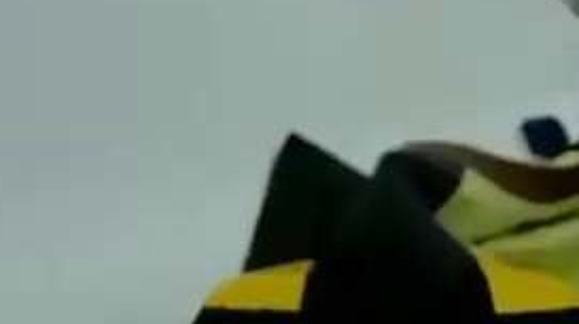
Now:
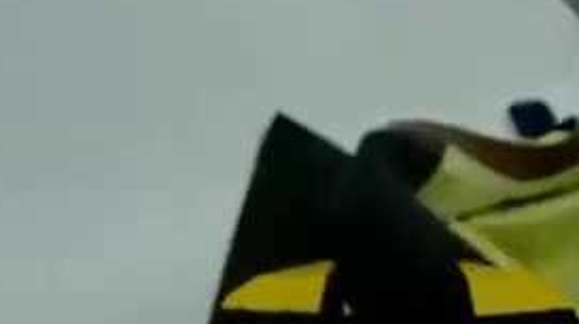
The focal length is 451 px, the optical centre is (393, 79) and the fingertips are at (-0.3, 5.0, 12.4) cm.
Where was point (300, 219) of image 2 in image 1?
[316, 238]
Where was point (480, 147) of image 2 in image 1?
[496, 169]
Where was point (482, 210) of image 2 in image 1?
[499, 234]
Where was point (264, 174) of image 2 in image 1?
[278, 193]
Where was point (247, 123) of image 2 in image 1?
[258, 140]
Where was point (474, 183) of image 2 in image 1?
[491, 206]
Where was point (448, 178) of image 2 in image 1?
[466, 201]
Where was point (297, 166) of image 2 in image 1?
[313, 186]
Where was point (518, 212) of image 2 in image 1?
[533, 236]
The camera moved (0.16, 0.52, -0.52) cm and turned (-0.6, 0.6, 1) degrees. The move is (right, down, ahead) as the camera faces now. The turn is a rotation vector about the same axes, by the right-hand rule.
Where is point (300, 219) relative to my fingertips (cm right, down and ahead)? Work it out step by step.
Match in image 1: (316, 238)
Lens distortion: too large to triangulate
Estimated depth ~ 15.7 cm
Right of the camera ~ -3.4 cm
Down from the camera ~ 5.1 cm
From the fingertips = (right, down, depth) - fingertips = (-3.4, 5.1, 15.7) - (-0.3, 5.0, 12.4) = (-3.1, 0.1, 3.3) cm
Is that point where the fingertips would close? no
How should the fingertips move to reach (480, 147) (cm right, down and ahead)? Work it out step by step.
Match in image 1: (496, 169)
Lens distortion: small
Without the rotation = (496, 169) rotated by (0.6, -0.6, -1) degrees = (492, 162)
Shift in y = 162 - 147 = 15 px
Pixels from centre = 162 - 79 = 83 px
Depth = (focal length * move down - pixels from centre * move ahead) / shift = (451 * 0.52 - 83 * (-0.52)) / 15 = (234.52 - (-43.16)) / 15 = 277.68 / 15 = 18.5 cm
Right of the camera = (x - centre x) * depth / focal length = (480 - 393) * 18.5 / 451 = 3.6 cm
Down from the camera = (y - centre y) * depth / focal length = (147 - 79) * 18.5 / 451 = 2.8 cm
From the fingertips = (right, down, depth) - fingertips = (3.6, 2.8, 18.5) - (-0.3, 5.0, 12.4) = (3.9, -2.2, 6.1) cm
Is that point where the fingertips would close? no
